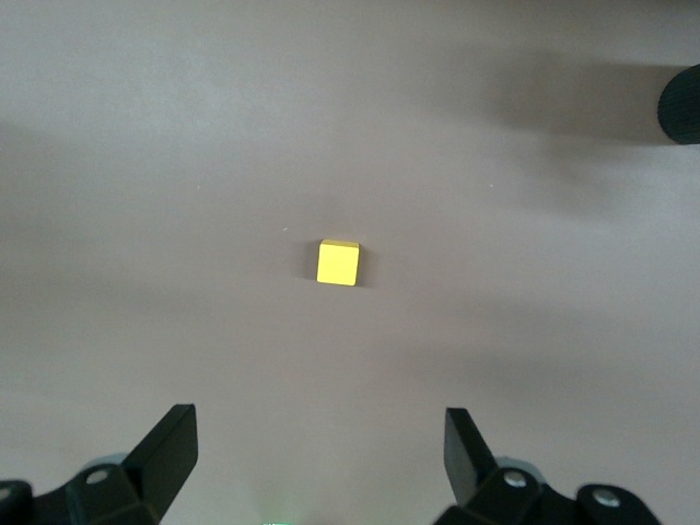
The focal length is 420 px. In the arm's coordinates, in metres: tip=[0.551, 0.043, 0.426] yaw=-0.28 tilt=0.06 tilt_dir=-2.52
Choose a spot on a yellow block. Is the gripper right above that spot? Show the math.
Yellow block: pixel (339, 256)
Where the gripper would land: (353, 261)
Gap right in the image ≈ -0.017 m
Gap up in the image ≈ 0.006 m
Image right, in the arm's axes = (cos(yaw), sin(yaw)) = (cos(-0.28), sin(-0.28)) = (0.961, -0.276)
Image up, in the arm's axes = (-sin(yaw), cos(yaw)) = (0.276, 0.961)
Move = gap right · image right + gap up · image up = -0.017 · (0.961, -0.276) + 0.006 · (0.276, 0.961) = (-0.015, 0.010) m
Target = tip + move = (0.551, 0.043) + (-0.015, 0.010) = (0.536, 0.053) m
Length of the move = √((-0.015)² + 0.010²) = 0.018 m
Lined up (within 0.02 m)? 0.018 < 0.02, so yes
